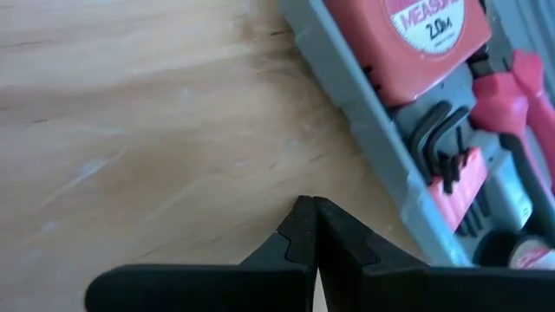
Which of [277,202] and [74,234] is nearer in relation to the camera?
[74,234]

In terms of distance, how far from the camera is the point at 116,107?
84mm

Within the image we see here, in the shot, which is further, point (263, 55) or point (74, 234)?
point (263, 55)

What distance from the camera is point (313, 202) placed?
0.095 metres

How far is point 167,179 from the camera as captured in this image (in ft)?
0.294

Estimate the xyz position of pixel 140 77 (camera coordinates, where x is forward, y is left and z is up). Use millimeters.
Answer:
(87, 43, 25)

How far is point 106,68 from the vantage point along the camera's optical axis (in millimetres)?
83

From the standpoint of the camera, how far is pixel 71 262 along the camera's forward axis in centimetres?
7.9

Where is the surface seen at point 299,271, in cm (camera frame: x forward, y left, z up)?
(3.5, -0.2, -1.4)

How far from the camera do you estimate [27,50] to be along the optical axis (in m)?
0.076

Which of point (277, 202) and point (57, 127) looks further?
point (277, 202)

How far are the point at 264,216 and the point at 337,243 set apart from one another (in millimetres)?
40

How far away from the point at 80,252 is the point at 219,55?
0.075 m

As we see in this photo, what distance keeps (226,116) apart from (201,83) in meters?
0.014

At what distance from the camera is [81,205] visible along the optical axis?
0.264 ft

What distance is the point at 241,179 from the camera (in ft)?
0.325

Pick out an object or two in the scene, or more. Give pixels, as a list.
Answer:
- case (364, 130)
- red tape measure (426, 35)
